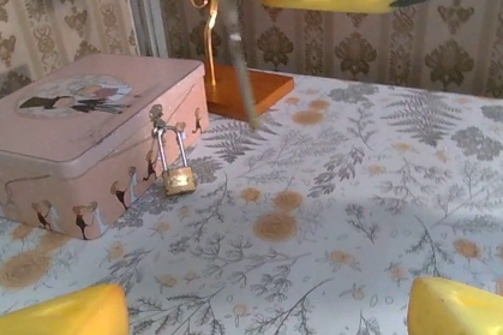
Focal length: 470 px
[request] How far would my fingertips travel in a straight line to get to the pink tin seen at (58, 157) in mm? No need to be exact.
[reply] Around 342 millimetres.
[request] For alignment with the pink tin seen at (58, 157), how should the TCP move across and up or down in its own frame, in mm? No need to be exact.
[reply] Left 171 millimetres / down 116 millimetres.
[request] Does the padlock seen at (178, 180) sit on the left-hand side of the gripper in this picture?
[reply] Yes.
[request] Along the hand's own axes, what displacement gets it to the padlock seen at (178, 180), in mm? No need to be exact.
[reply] Left 84 millimetres / down 176 millimetres / forward 334 millimetres.
